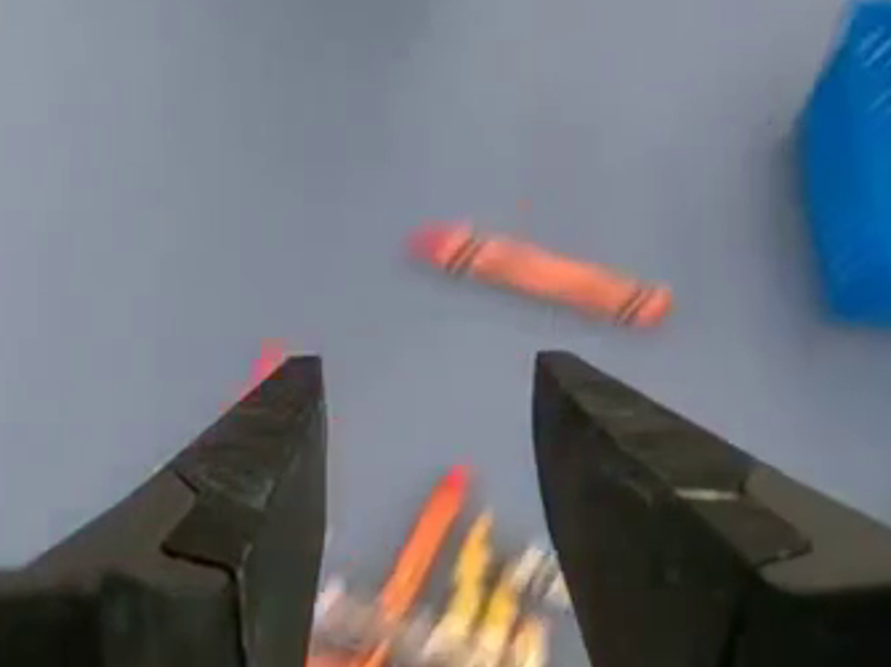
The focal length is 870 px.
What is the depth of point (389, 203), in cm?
31.9
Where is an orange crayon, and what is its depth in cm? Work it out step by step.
Position in the image: (501, 261)
Edges: (414, 235), (666, 310)
Apparent size = sqrt((666 - 414)^2 + (310 - 235)^2) = 263 px
Physical size: about 9.3 cm
Distance = focal length * physical size / apparent size = 870 * 9.3 / 263 = 30.8 cm
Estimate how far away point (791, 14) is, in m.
0.374
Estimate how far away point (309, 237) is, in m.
0.310
